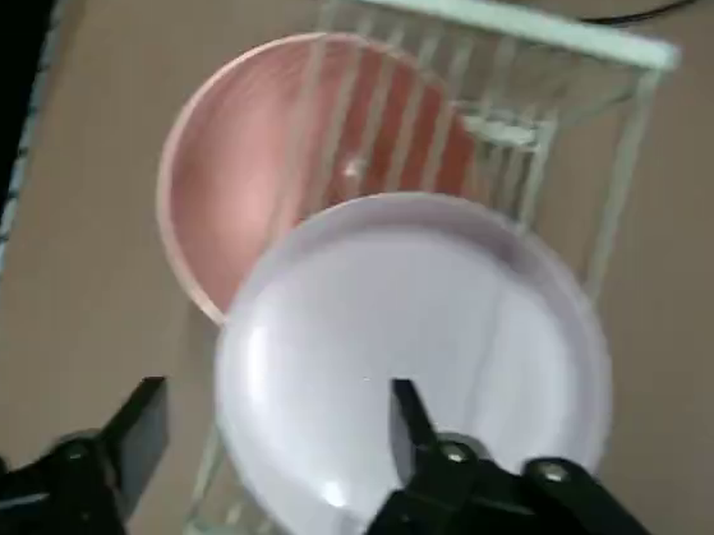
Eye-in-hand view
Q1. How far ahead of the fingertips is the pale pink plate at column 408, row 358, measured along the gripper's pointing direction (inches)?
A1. Approximately 4.1 in.

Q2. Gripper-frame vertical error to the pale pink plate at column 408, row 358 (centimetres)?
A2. Move 2.7 cm down.

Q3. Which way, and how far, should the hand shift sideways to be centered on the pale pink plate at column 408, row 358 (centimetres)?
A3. Just about 6.0 cm to the right.

